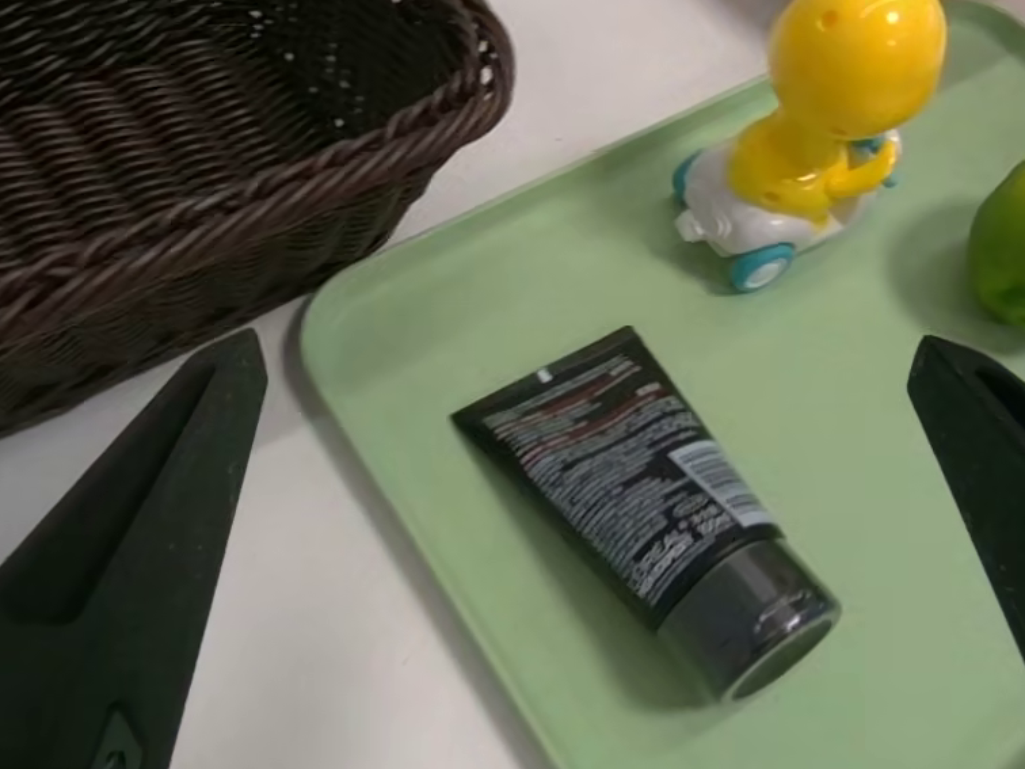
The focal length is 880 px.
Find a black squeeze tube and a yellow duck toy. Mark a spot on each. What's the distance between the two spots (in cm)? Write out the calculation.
Black squeeze tube: at (593, 431), depth ~ 29.3 cm
Yellow duck toy: at (773, 187), depth ~ 31.4 cm
Difference across the image ~ 10.9 cm
Depth difference = 31.4 - 29.3 = 2.1 cm
Straight-line distance = sqrt(difference across the image**2 + depth difference**2) = sqrt(10.9**2 + 2.1**2) = 11.1 cm
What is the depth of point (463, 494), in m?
0.298
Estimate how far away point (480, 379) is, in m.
0.320
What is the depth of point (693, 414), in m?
0.295
